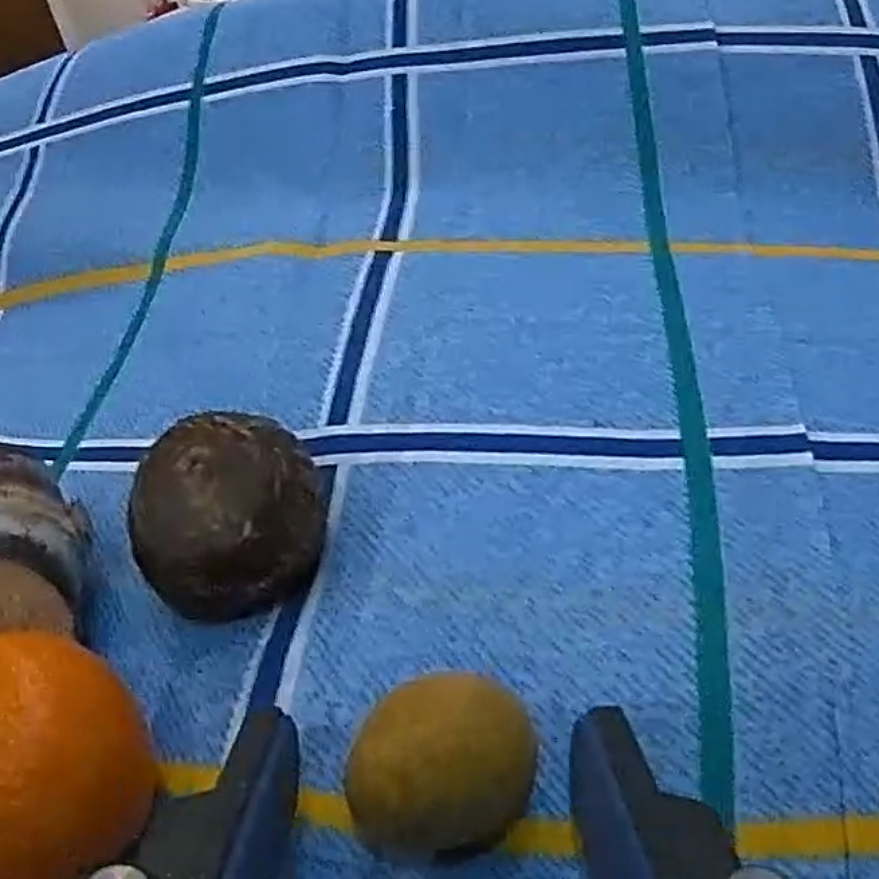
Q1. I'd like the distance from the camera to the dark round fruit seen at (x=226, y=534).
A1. about 14.6 centimetres

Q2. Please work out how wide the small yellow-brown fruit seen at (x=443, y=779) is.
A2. about 2.7 centimetres

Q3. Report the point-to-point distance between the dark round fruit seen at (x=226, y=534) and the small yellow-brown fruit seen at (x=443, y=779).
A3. about 6.3 centimetres

